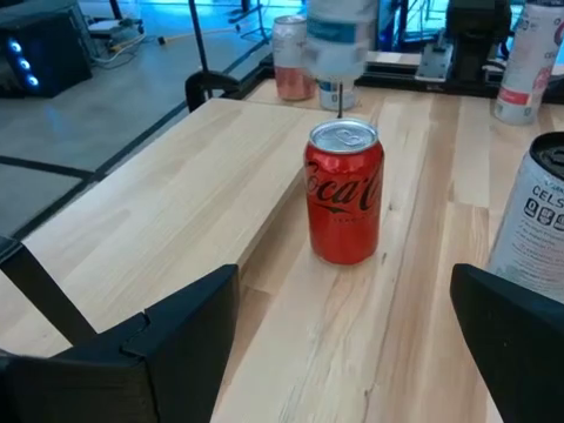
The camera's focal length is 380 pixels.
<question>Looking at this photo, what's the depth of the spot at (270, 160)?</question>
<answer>440mm</answer>
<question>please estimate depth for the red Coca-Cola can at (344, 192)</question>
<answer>303mm</answer>
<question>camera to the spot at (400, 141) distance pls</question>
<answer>547mm</answer>
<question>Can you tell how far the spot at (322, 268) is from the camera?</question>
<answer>370mm</answer>
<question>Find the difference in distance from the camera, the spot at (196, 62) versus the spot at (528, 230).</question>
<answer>3107mm</answer>
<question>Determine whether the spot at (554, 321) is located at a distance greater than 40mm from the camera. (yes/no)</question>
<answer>yes</answer>
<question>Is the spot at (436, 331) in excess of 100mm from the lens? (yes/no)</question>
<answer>yes</answer>
